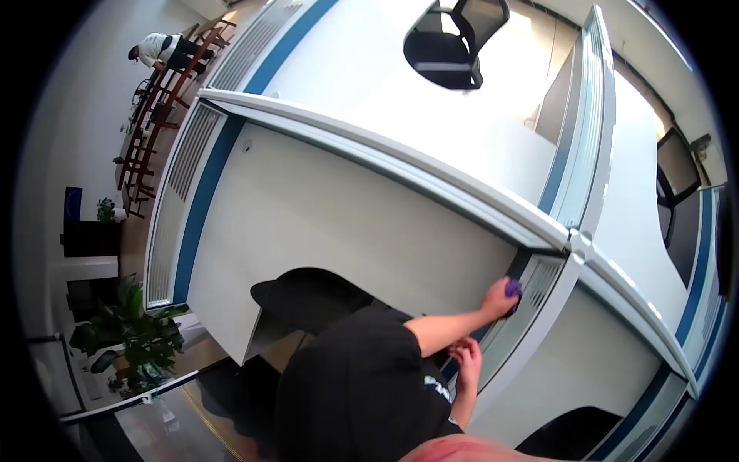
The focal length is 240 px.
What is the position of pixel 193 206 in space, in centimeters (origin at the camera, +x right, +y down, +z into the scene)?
(-100.2, -18.2, 101.7)

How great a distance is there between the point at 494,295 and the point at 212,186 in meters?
1.414

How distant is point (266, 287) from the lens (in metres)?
0.998

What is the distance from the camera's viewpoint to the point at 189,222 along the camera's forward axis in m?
1.036

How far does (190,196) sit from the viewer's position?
1001 mm

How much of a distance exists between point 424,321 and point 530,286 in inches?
14.25

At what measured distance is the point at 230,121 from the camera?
99.8 centimetres

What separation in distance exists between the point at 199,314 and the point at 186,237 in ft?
2.139

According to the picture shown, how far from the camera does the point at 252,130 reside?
1.061 meters

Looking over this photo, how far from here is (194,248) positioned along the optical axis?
1.124 meters

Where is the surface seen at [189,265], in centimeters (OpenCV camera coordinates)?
(-114.3, 15.9, 112.7)

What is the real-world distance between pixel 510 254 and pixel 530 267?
14.5cm

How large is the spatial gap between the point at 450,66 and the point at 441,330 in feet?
3.761

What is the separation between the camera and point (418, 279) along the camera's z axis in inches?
32.24

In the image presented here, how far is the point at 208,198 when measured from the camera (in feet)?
3.584

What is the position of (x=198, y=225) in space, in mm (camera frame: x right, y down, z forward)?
(-1026, -85, 1099)

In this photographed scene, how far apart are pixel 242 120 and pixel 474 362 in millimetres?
1513

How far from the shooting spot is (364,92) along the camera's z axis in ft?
4.180
